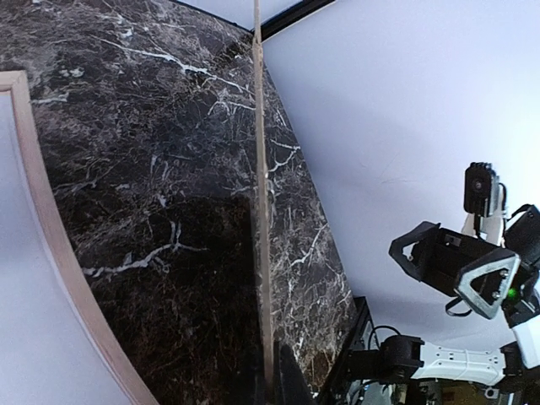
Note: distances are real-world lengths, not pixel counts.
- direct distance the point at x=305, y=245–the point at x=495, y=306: 34.0 cm
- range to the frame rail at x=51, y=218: 18.7 cm
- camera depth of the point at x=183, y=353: 25.1 cm
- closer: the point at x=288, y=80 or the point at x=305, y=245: the point at x=305, y=245
